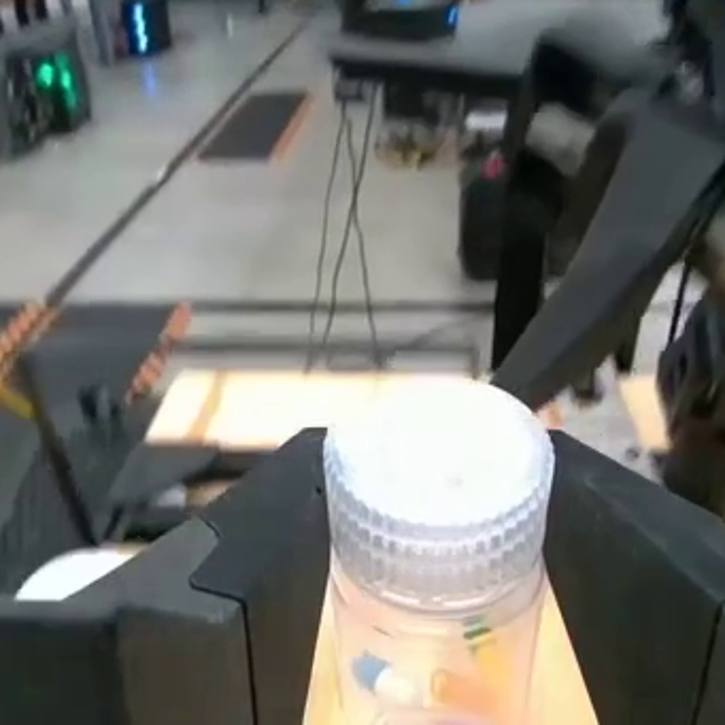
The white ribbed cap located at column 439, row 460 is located 21 mm from the end effector's fingertips.
